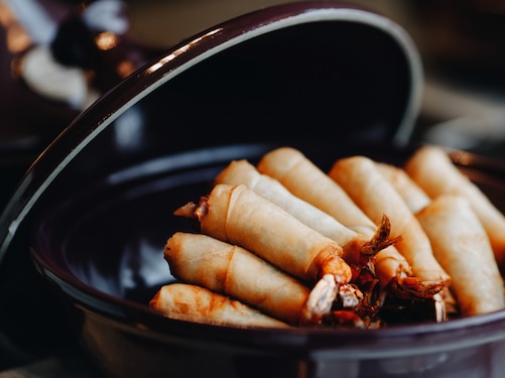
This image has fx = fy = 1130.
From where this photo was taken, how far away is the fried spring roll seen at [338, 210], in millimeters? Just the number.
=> 524
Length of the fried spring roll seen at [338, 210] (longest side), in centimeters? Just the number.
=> 11.1
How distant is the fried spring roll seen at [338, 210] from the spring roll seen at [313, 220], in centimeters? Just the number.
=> 3.0
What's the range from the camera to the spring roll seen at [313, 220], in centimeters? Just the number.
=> 49.6
